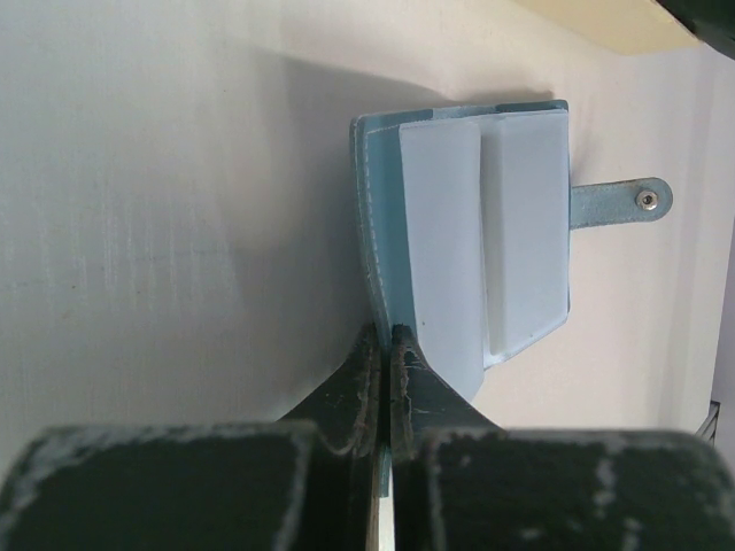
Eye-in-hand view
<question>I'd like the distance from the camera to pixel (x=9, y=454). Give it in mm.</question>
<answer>About 90 mm</answer>
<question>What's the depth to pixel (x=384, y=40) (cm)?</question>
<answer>About 14.3 cm</answer>
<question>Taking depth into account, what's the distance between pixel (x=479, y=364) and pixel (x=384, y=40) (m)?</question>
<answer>About 0.107 m</answer>
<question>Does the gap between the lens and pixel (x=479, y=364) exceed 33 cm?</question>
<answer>No</answer>
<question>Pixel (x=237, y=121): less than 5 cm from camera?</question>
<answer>No</answer>
